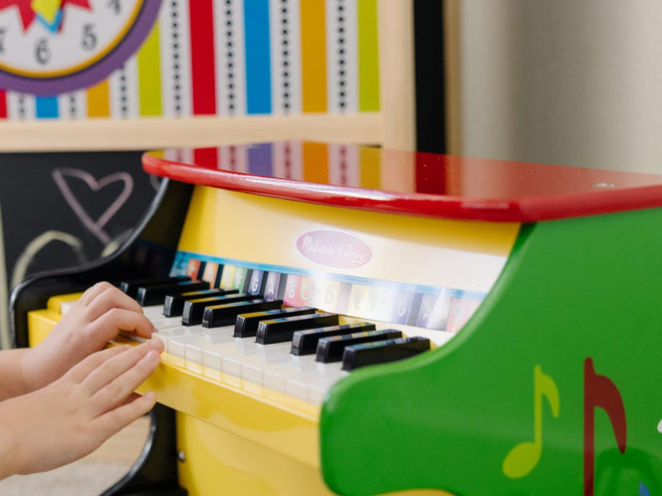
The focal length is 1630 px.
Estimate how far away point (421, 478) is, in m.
0.889
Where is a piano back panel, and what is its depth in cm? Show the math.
Position in the image: (348, 256)
Endpoints: (181, 235), (495, 277)
Size in the image = sqrt((495 - 181)**2 + (277 - 235)**2) = 317 px
Real size ~ 20.0 cm
Depth = focal length * real size / size in the image = 1630 * 20.0 / 317 = 102.8 cm
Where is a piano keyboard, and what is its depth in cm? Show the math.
Position in the image: (264, 338)
Endpoints: (61, 305), (425, 350)
Size in the image = sqrt((425 - 61)**2 + (350 - 305)**2) = 367 px
Real size ~ 21.9 cm
Depth = focal length * real size / size in the image = 1630 * 21.9 / 367 = 97.3 cm
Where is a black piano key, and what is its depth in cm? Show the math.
Position in the image: (382, 352)
Endpoints: (342, 360), (429, 343)
Size in the image = sqrt((429 - 342)**2 + (360 - 343)**2) = 89 px
Real size ~ 5.0 cm
Depth = focal length * real size / size in the image = 1630 * 5.0 / 89 = 91.6 cm
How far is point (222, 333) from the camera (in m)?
1.017
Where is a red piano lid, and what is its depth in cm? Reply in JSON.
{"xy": [421, 181], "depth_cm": 98.6}
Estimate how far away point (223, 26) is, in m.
1.429
